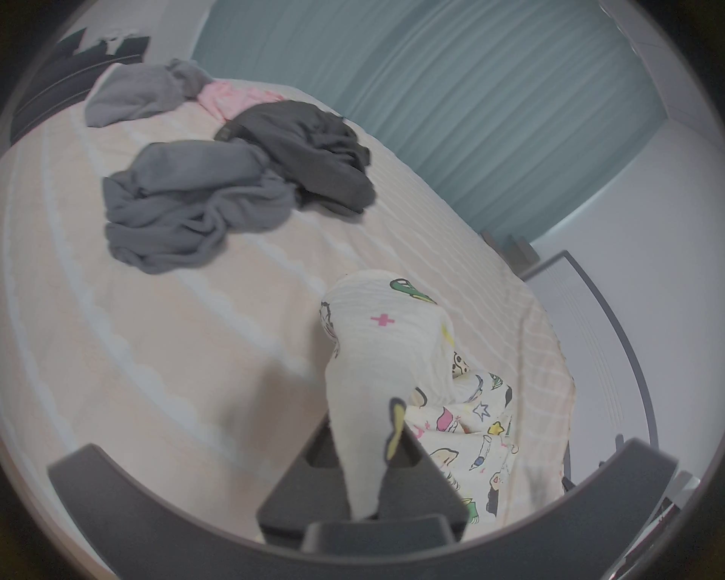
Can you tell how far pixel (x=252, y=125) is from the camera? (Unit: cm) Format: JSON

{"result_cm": 14.8}

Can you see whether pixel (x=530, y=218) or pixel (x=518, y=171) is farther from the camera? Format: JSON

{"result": "pixel (x=530, y=218)"}

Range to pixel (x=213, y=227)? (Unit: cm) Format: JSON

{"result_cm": 13.2}

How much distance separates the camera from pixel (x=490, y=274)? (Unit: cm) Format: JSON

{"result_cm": 75.0}

